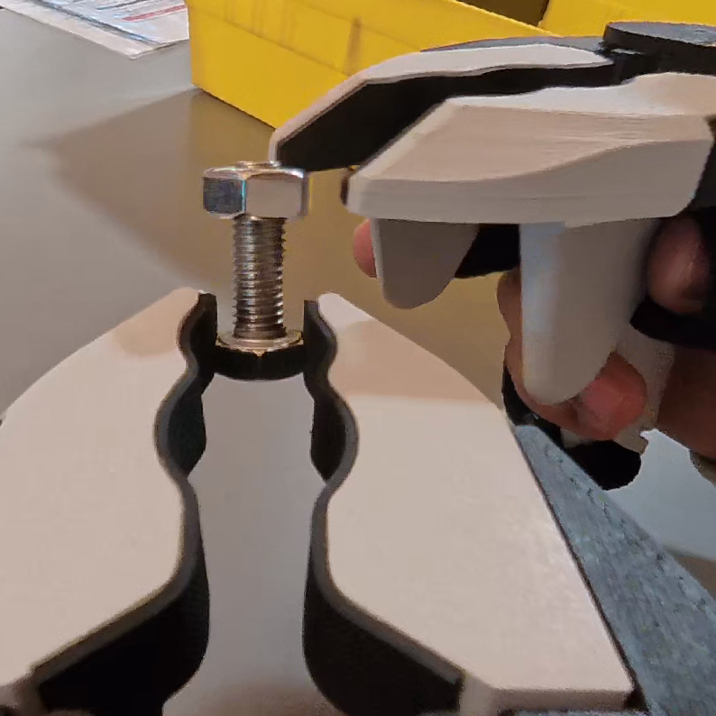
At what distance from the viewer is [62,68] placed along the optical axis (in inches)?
17.98

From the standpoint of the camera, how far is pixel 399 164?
4.39 inches

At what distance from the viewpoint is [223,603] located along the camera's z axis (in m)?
0.197

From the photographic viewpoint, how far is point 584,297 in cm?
13.8

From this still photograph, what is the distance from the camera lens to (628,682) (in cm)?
6.8
